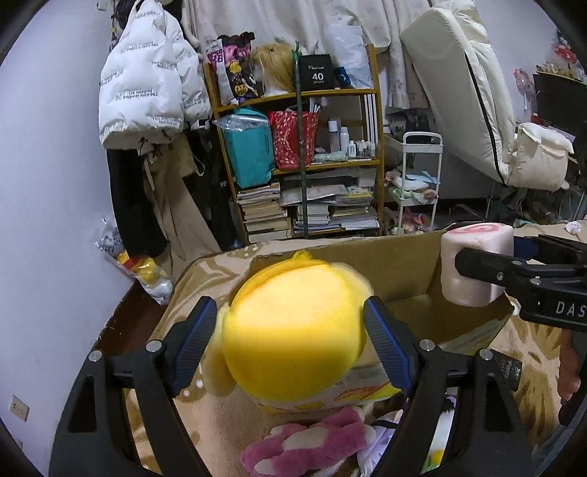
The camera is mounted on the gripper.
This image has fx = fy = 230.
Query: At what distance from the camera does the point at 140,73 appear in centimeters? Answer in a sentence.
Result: The point at 140,73 sits about 41.4 centimetres away.
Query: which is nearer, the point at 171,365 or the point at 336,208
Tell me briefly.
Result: the point at 171,365
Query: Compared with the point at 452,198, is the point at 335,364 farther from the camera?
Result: no
